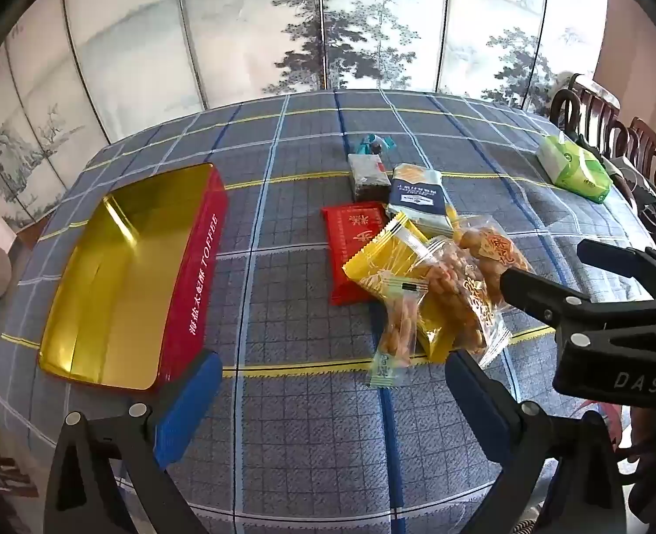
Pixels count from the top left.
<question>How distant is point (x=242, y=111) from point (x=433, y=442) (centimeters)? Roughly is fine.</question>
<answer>Around 60 cm, point to point.</answer>
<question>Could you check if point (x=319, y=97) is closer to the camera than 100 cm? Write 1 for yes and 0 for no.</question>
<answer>1</answer>
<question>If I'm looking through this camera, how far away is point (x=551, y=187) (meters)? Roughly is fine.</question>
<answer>Maybe 0.30 m.</answer>
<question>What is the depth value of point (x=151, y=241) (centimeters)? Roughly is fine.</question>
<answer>26 cm or so.</answer>
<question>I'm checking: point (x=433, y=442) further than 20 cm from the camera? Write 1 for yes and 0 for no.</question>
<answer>0</answer>
